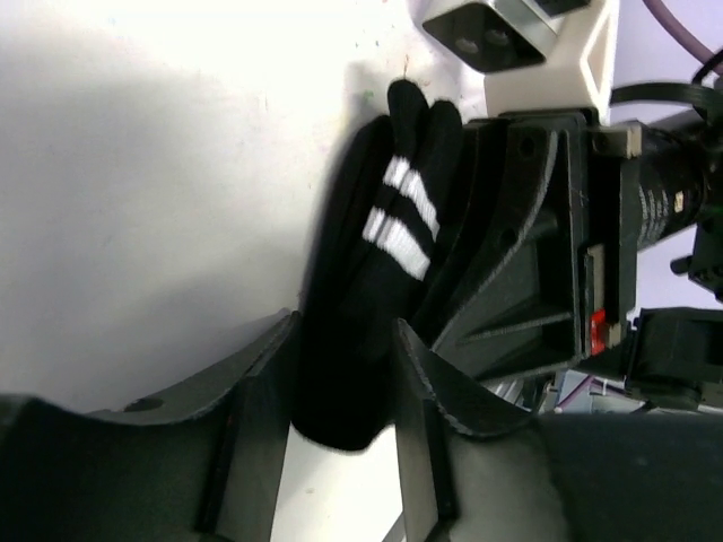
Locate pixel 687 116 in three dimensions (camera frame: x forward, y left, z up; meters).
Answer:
(0.209, -0.157, 0.075)

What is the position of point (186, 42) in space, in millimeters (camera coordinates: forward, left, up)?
(111, 44, 59)

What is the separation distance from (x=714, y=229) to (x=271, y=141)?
227 millimetres

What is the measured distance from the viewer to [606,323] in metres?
0.184

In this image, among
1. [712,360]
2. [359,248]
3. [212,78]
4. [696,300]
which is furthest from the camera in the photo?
[696,300]

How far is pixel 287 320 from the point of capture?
13.9cm

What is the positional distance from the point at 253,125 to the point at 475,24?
10.0 centimetres

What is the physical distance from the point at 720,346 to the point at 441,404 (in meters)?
0.401

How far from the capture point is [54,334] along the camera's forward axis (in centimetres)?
9.7

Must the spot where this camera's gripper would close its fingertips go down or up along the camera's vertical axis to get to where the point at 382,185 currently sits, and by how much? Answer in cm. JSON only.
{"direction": "up", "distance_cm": 4.8}

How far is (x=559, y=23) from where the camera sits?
0.540ft

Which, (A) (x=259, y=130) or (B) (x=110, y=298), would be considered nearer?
(B) (x=110, y=298)

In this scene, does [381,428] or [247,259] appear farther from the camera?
[381,428]

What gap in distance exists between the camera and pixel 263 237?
0.460ft

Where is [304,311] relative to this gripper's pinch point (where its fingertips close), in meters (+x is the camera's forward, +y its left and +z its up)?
(0.011, 0.014, 0.004)

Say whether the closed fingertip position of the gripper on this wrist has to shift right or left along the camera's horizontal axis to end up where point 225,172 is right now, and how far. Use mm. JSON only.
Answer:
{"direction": "left", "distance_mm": 32}

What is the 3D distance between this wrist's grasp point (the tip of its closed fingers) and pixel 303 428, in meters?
0.040

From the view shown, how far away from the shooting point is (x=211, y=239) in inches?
4.92

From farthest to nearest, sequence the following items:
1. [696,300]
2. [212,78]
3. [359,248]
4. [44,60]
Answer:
[696,300]
[359,248]
[212,78]
[44,60]

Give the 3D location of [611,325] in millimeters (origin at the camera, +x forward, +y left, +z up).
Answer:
(183, -105, -22)

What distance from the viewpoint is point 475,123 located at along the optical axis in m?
0.194

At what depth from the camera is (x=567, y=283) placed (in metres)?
0.176

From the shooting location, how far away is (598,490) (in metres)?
0.030

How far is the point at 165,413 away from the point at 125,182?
6.2 centimetres

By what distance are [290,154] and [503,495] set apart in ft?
0.410

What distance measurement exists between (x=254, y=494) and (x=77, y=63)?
0.099 meters
